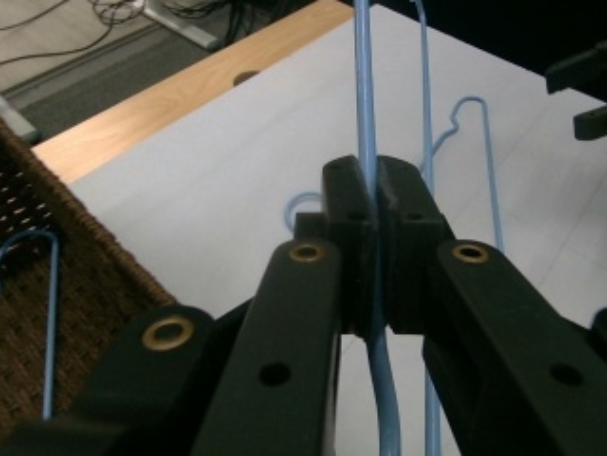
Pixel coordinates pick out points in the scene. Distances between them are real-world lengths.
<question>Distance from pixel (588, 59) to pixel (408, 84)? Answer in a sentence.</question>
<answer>A string stretched from pixel (408, 84) to pixel (588, 59) would measure 213 millimetres.</answer>
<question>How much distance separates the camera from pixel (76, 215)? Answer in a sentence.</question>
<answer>From the lens, pixel (76, 215) is about 240 millimetres away.</answer>
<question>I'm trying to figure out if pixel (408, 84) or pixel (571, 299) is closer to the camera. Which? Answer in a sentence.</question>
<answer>The nearer to the camera, of pixel (408, 84) and pixel (571, 299), is pixel (571, 299).</answer>
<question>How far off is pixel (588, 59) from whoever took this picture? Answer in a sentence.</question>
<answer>Pixel (588, 59) lies at roughly 313 millimetres from the camera.</answer>
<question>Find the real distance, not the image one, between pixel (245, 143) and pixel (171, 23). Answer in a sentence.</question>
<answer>The segment joining pixel (245, 143) and pixel (171, 23) has a length of 1619 millimetres.</answer>
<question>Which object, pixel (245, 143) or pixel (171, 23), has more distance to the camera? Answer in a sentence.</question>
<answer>From the camera's viewpoint, the farther of pixel (245, 143) and pixel (171, 23) is pixel (171, 23).</answer>
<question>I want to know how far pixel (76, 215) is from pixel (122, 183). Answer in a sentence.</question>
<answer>The straight-line distance between pixel (76, 215) and pixel (122, 183) is 170 millimetres.</answer>
